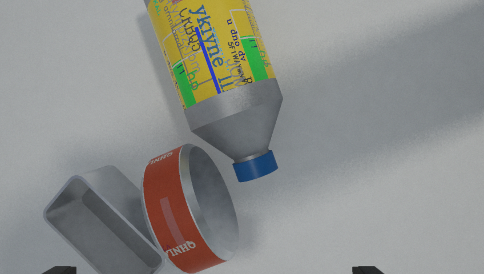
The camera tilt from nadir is 9°.
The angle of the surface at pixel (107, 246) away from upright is 0°.
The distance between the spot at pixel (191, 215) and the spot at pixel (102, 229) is 0.133 m.
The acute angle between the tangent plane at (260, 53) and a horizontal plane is 62°.
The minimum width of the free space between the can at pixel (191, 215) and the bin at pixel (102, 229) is 0.017 m.
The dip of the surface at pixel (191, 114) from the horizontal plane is 47°.
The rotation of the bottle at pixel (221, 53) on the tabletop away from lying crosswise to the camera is 70°.
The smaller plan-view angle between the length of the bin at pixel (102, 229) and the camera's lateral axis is 42°.
